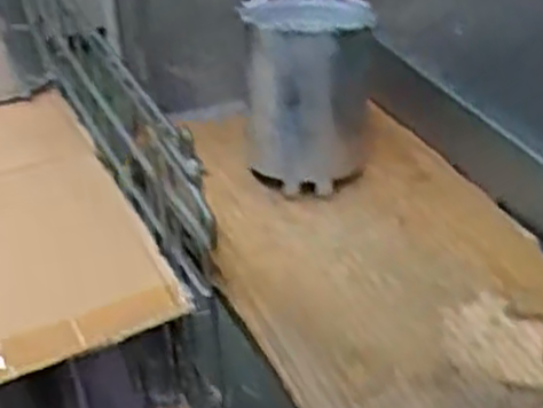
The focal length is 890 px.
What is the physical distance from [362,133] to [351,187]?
8.3 centimetres

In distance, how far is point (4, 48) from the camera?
809 millimetres

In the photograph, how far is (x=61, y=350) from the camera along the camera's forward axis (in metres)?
0.554

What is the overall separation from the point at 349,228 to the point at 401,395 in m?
0.153

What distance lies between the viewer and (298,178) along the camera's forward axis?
65.6cm

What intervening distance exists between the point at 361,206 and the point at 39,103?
0.324 meters

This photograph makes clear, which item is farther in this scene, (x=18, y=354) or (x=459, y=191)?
(x=459, y=191)

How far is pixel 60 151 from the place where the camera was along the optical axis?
0.766m

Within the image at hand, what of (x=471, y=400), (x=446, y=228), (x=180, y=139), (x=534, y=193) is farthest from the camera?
(x=534, y=193)

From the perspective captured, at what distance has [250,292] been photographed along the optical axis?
57.9 cm

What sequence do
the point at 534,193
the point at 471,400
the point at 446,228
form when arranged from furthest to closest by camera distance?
the point at 534,193
the point at 446,228
the point at 471,400

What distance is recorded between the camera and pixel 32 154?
0.773 m

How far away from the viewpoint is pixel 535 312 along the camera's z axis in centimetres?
53.5

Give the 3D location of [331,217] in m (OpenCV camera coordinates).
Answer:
(0.042, 0.009, 0.626)

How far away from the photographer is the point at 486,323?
1.766 feet

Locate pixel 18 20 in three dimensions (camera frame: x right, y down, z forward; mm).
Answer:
(-216, -157, 779)

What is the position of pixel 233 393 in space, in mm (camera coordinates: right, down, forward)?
(-64, 318, 1500)

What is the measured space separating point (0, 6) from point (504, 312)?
501 mm

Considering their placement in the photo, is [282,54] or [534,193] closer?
[282,54]

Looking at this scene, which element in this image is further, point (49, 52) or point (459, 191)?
point (49, 52)

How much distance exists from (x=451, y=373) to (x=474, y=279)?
8.1cm

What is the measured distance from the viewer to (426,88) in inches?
27.81

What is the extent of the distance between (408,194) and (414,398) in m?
0.190
